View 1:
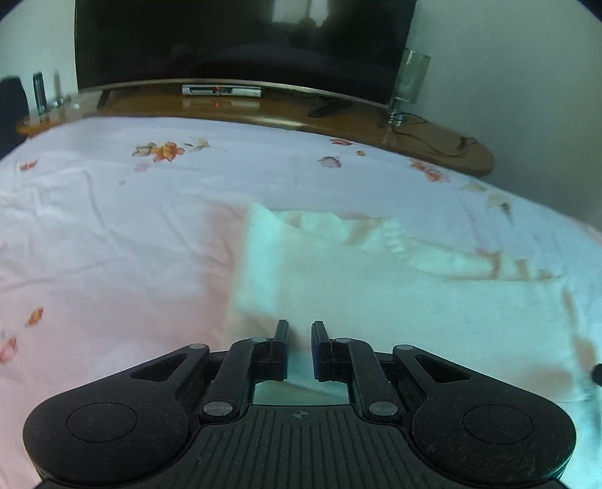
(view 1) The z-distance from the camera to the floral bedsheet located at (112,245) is 20.2 cm.
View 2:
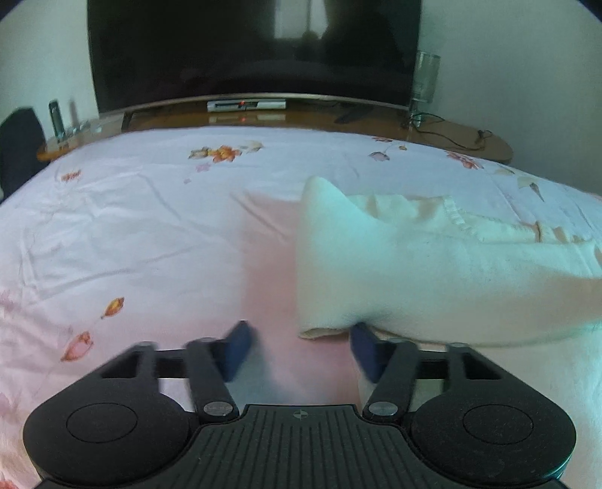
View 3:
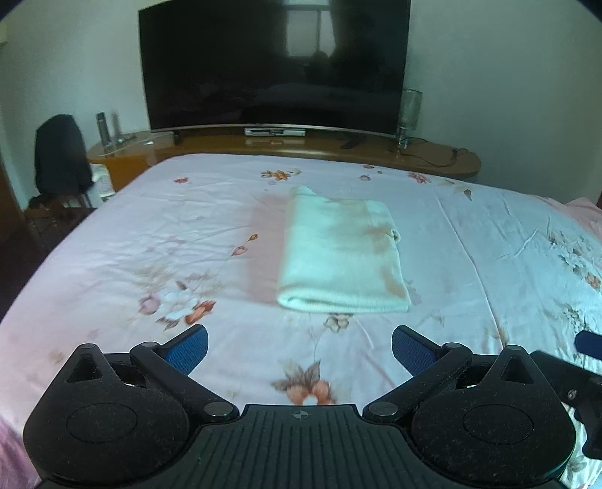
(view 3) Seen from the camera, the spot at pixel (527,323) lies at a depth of 34.9 cm.
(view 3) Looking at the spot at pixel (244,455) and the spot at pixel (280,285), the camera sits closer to the spot at pixel (244,455).
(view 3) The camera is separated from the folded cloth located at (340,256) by 42.0 cm.
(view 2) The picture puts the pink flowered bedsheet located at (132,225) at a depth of 23.0 cm.
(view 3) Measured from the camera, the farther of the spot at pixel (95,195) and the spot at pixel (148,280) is the spot at pixel (95,195).
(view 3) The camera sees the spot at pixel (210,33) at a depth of 85.6 cm.
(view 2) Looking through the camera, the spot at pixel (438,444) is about 4.5 cm away.
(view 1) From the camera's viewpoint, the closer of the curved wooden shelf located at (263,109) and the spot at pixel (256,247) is the spot at pixel (256,247).
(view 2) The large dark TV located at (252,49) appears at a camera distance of 68.5 cm.
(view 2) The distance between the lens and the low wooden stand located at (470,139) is 80.0 cm.
